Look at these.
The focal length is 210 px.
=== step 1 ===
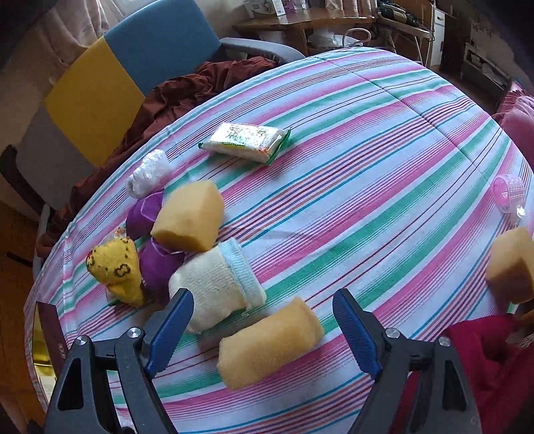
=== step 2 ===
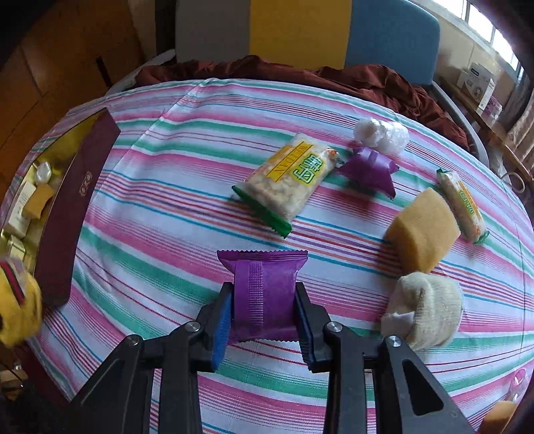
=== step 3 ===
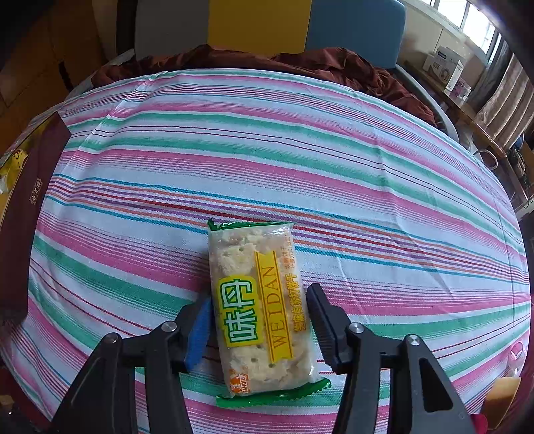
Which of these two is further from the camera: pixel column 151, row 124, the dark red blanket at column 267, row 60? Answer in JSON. {"estimate": "dark red blanket at column 267, row 60"}
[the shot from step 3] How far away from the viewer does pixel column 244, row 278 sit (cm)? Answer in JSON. {"estimate_cm": 10.4}
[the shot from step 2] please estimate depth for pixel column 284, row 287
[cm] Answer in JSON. {"estimate_cm": 10.9}
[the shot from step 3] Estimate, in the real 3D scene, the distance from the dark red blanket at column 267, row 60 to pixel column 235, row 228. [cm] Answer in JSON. {"estimate_cm": 33.3}
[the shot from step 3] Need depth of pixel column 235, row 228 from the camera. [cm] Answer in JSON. {"estimate_cm": 11.6}
